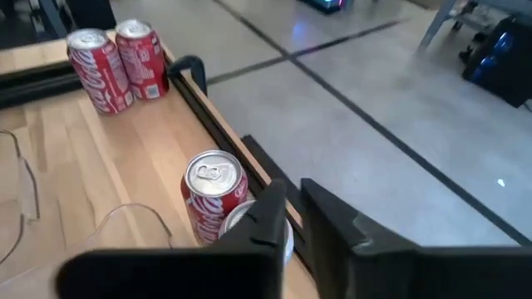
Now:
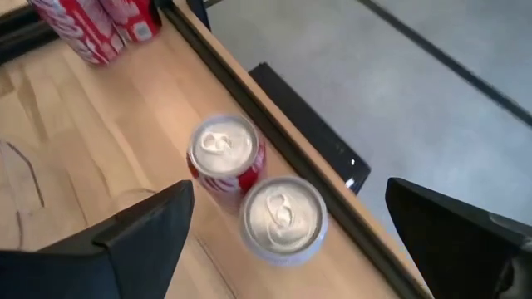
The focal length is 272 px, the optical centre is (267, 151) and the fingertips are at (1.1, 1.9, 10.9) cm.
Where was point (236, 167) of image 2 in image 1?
[221, 191]
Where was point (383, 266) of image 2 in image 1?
out of view
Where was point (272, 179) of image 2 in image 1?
[248, 203]
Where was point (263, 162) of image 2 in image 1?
[244, 190]
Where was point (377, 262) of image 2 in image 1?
out of view
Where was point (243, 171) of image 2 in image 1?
[227, 193]
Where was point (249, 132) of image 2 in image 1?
[235, 167]
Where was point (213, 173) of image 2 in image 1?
[202, 193]
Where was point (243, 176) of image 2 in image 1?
[227, 199]
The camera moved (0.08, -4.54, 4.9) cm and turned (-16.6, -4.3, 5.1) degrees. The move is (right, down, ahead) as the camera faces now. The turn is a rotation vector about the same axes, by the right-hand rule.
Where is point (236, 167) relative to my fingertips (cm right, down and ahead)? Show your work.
In image 1: (221, 191)
Lens distortion: small
With the camera's turn undone = (221, 191) rotated by (16.6, 4.3, -5.1) degrees = (242, 115)
Parallax in y = 115 − 167 = -52 px
Pixels from centre = 115 − 151 = -36 px
Depth = (focal length × move down − pixels from centre × move ahead) / parallax = (272 × (-4.54) − (-36) × 4.9) / (-52) = (-1234.88 − (-176.4)) / (-52) = -1058.48 / (-52) = 20.4 cm
Right of the camera = (x − centre x) × depth / focal length = (236 − 267) × 20.4 / 272 = -2.3 cm
Down from the camera = (y − centre y) × depth / focal length = (167 − 151) × 20.4 / 272 = 1.2 cm
Offset = (right, down, depth) − fingertips = (-2.3, 1.2, 20.4) − (1.1, 1.9, 10.9) = (-3.4, -0.7, 9.5) cm
Between the fingers? no
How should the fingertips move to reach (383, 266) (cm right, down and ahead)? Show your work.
In image 1: out of view, so can't triangulate
Depth ≈ 27.4 cm
Right of the camera ≈ 11.8 cm
Down from the camera ≈ 11.7 cm
Offset = (right, down, depth) − fingertips = (11.8, 11.7, 27.4) − (1.1, 1.9, 10.9) = (10.7, 9.8, 16.5) cm
Between the fingers? no
